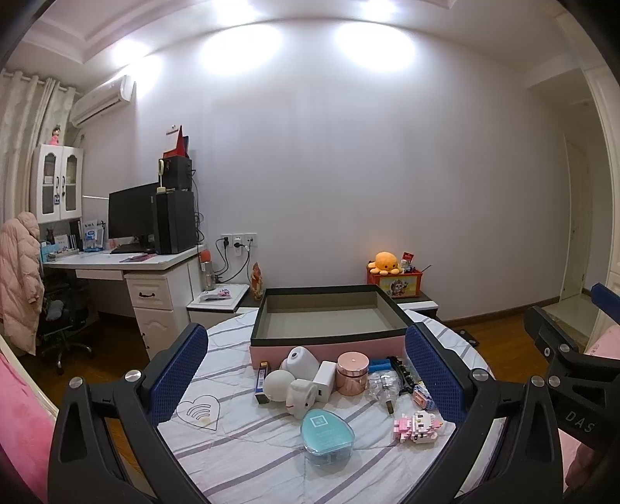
Looking at point (297, 292) and point (127, 97), the one further back is point (127, 97).
Point (127, 97) and point (288, 230) are 189 cm apart.
Measured from the camera, point (501, 229) is 150 cm away.
